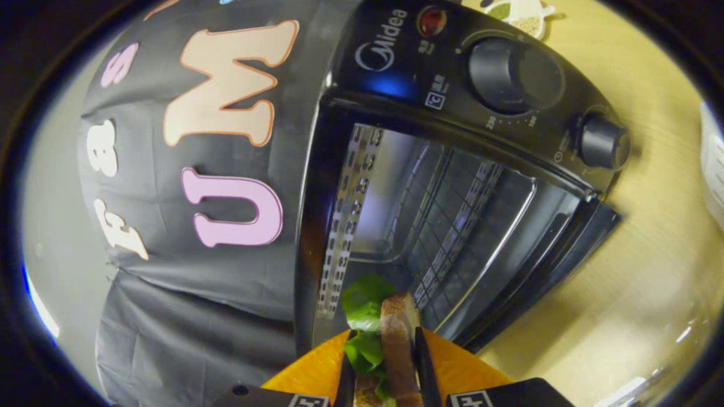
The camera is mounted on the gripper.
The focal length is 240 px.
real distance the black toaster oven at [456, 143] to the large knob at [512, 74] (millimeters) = 37
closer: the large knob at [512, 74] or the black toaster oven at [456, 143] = large knob
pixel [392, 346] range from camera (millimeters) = 92
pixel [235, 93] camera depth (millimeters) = 465
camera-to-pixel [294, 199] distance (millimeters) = 652
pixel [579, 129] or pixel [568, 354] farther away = pixel [568, 354]
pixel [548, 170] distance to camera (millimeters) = 90
